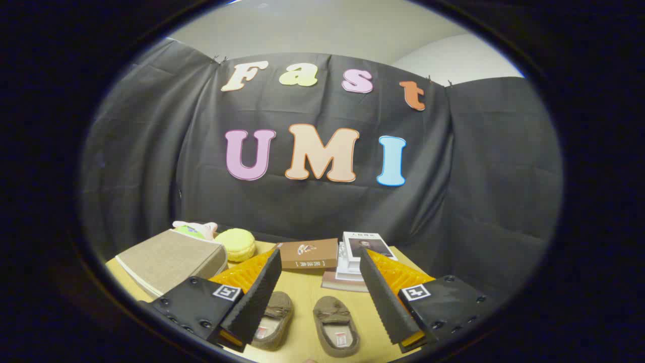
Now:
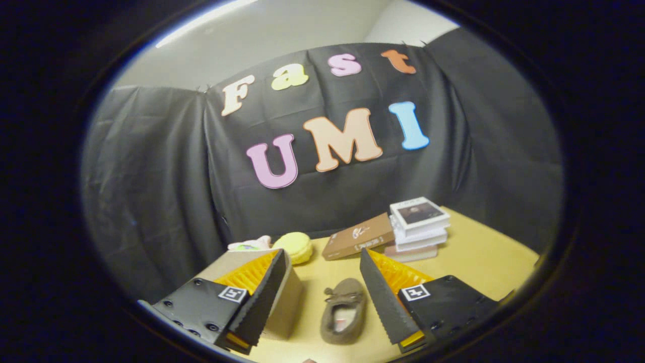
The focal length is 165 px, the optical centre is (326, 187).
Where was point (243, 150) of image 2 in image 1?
[223, 131]
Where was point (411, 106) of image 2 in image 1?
[402, 143]
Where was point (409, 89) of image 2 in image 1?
[408, 126]
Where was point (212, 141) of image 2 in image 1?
[200, 112]
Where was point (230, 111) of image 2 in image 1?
[229, 88]
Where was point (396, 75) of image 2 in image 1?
[402, 108]
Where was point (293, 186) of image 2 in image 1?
[256, 182]
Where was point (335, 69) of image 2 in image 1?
[347, 82]
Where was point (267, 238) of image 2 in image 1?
[214, 225]
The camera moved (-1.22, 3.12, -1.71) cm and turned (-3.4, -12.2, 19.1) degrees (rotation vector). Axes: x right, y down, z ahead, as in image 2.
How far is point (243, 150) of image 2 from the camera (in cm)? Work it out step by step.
Match in image 1: (223, 131)
Lens distortion: too large to triangulate
Estimated depth ~ 88.8 cm
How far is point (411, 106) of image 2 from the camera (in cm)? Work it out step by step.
Match in image 1: (402, 143)
Lens distortion: too large to triangulate
Estimated depth ~ 76.0 cm
